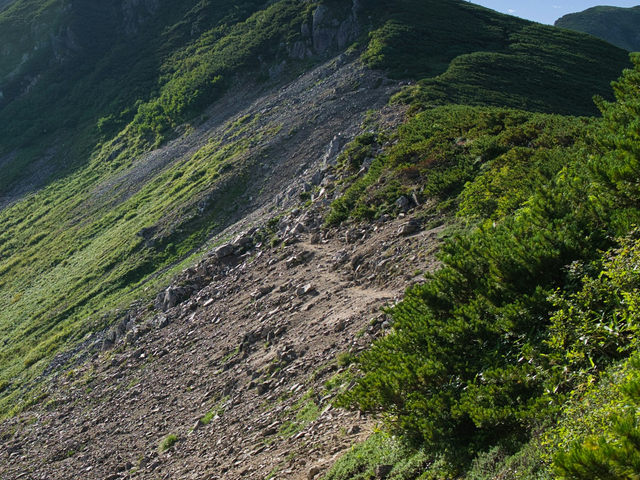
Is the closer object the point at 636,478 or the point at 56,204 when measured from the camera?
the point at 636,478

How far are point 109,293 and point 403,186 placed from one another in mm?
15821

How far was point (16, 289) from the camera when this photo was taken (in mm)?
45677

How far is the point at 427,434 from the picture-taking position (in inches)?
515

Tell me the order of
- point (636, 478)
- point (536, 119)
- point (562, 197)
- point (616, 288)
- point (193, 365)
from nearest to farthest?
point (636, 478) < point (616, 288) < point (562, 197) < point (193, 365) < point (536, 119)

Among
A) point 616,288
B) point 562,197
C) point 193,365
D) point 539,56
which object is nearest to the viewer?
point 616,288

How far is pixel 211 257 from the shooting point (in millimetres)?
32194

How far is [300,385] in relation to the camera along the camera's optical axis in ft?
63.1

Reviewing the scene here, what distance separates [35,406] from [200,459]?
41.0 feet

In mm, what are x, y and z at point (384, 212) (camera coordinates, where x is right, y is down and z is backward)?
(2128, -1047, -28624)

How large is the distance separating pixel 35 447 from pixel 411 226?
1489cm

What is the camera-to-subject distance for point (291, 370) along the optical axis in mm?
20317

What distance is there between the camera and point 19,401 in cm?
2896

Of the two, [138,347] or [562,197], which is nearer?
[562,197]

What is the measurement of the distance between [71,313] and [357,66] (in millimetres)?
27264

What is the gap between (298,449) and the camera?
1630cm

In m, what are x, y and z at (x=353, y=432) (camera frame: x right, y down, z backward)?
(0.54, 3.87, -15.68)

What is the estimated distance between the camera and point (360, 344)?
63.7ft

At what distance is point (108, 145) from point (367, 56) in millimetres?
26475

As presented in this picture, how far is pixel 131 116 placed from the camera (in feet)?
230

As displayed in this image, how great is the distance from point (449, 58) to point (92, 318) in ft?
108

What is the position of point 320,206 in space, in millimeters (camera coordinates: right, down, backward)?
(-166, -1423, -32267)
